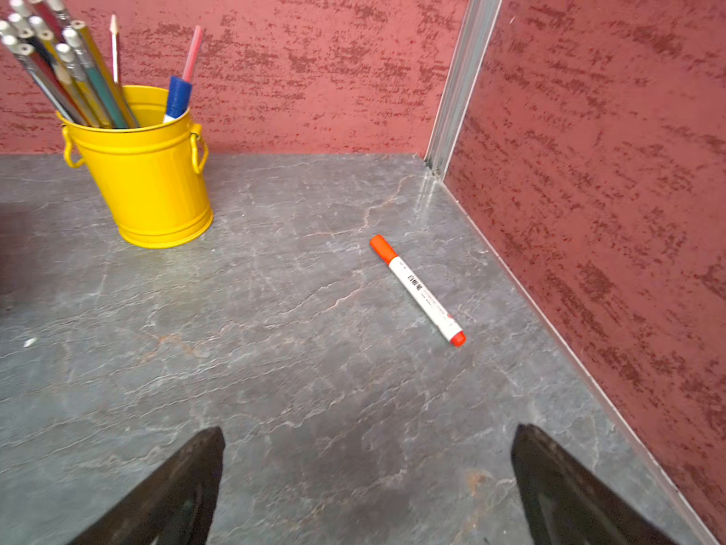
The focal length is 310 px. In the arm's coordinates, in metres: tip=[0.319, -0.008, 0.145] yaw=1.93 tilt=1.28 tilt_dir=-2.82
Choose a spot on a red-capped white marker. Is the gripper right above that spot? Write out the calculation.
Red-capped white marker: at (418, 291)
Where the gripper would land: (340, 534)
Error right in the picture ≈ 0.066 m
Error up in the picture ≈ 0.178 m
Picture right, in the arm's axes = (cos(yaw), sin(yaw)) = (cos(1.93), sin(1.93)) = (-0.352, 0.936)
Picture up, in the arm's axes = (-sin(yaw), cos(yaw)) = (-0.936, -0.352)
Move = error right · picture right + error up · picture up = 0.066 · (-0.352, 0.936) + 0.178 · (-0.936, -0.352) = (-0.190, -0.001) m
Target = tip + move = (0.319, -0.008) + (-0.190, -0.001) = (0.129, -0.009) m
Length of the move = √((-0.190)² + (-0.001)²) = 0.190 m
Lined up (within 0.02 m)? 0.190 ≥ 0.02, so no
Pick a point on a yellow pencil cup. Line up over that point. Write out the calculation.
Yellow pencil cup: at (153, 182)
Where the gripper would land: (340, 534)
Error right in the picture ≈ -0.186 m
Error up in the picture ≈ 0.214 m
Picture right, in the arm's axes = (cos(yaw), sin(yaw)) = (cos(1.93), sin(1.93)) = (-0.352, 0.936)
Picture up, in the arm's axes = (-sin(yaw), cos(yaw)) = (-0.936, -0.352)
Move = error right · picture right + error up · picture up = -0.186 · (-0.352, 0.936) + 0.214 · (-0.936, -0.352) = (-0.135, -0.249) m
Target = tip + move = (0.319, -0.008) + (-0.135, -0.249) = (0.184, -0.257) m
Length of the move = √((-0.135)² + (-0.249)²) = 0.283 m
Lined up to begin with (within 0.02 m)? 0.283 ≥ 0.02, so no
